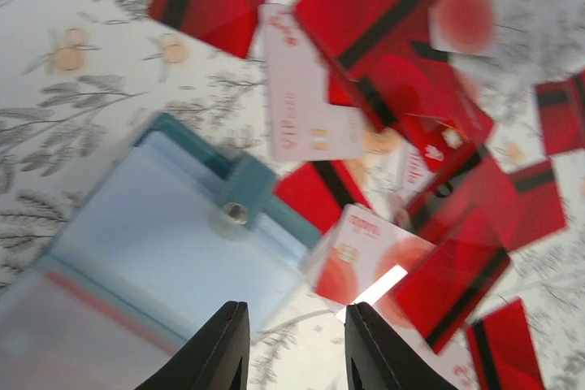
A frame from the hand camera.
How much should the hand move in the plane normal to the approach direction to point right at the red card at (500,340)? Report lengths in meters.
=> It's 0.136 meters right and 0.116 meters down.
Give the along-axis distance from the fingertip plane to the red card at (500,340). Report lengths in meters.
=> Roughly 0.100 meters.
